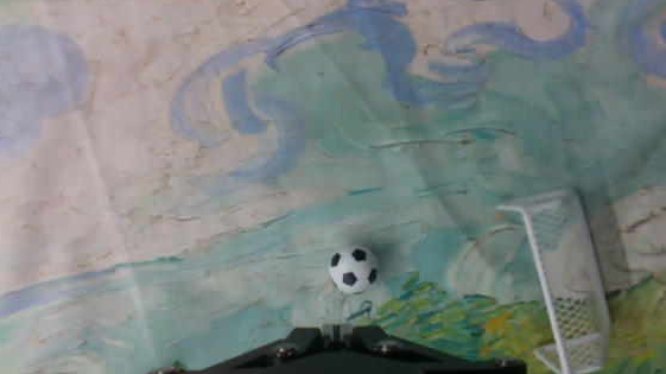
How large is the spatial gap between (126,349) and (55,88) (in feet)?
0.650

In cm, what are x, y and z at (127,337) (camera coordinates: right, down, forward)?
(-15.0, 11.0, 39.8)

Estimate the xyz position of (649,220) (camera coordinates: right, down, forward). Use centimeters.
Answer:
(23.0, 2.4, 38.5)

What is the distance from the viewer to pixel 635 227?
0.385 metres

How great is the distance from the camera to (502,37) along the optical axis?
38.9 cm

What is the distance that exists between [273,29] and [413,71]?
107mm

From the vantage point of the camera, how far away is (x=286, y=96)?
1.296 feet

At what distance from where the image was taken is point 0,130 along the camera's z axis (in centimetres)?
40.2

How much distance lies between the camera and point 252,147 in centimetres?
39.6

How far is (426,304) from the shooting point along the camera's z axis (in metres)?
0.390

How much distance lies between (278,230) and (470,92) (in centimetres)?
17.4

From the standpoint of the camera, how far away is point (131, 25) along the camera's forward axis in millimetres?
399

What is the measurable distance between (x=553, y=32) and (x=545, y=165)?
0.318ft

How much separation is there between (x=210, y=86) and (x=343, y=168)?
11.5cm

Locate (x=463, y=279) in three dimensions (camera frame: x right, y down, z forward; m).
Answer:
(0.095, 0.067, 0.389)

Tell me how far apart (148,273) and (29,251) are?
0.089 metres

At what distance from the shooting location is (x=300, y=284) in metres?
0.394

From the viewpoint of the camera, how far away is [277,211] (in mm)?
395
